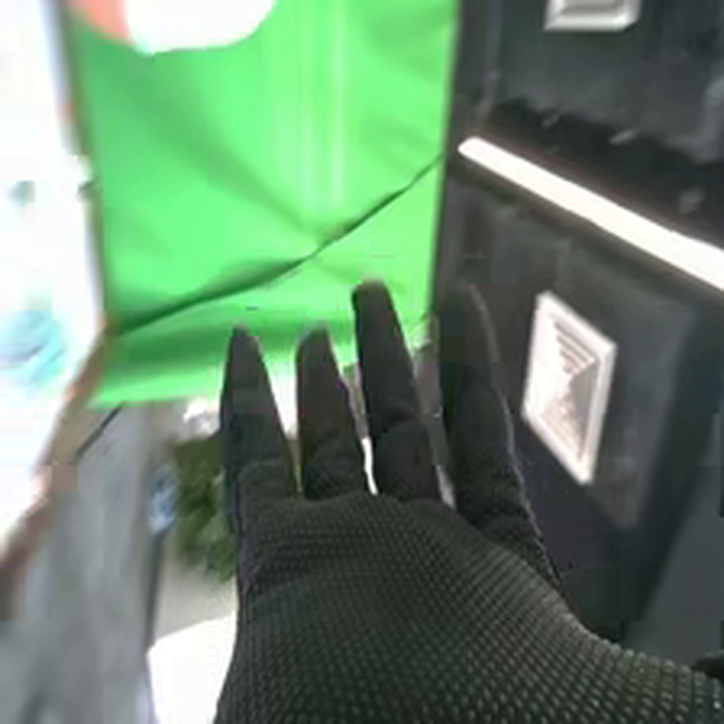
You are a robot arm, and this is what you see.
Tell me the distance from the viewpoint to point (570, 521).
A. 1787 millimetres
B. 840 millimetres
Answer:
A.
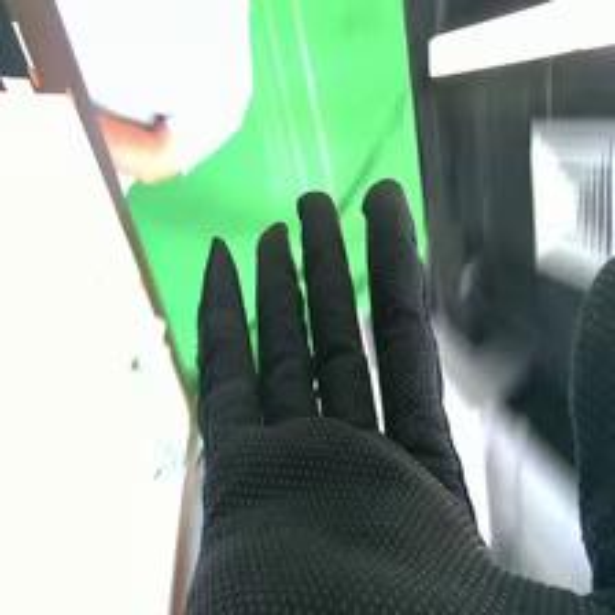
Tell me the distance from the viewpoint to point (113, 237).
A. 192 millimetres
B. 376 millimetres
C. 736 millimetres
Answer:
B.
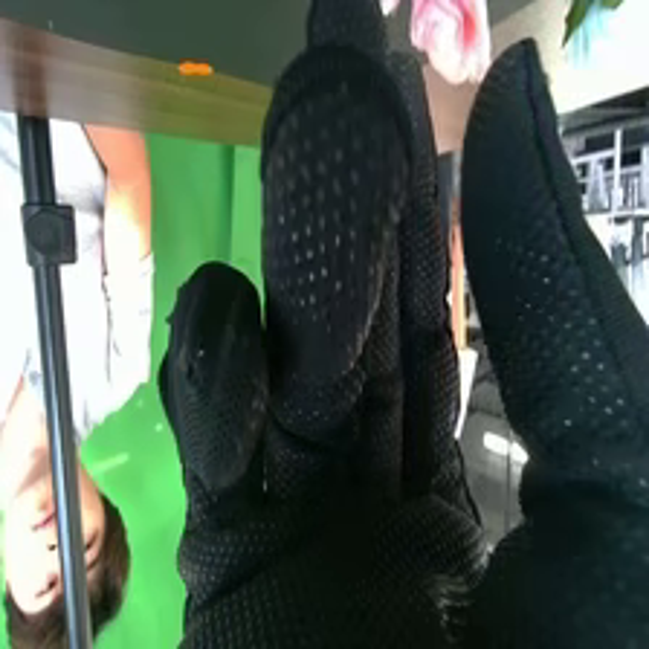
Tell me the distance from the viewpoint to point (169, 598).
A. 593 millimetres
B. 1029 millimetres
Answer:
B.
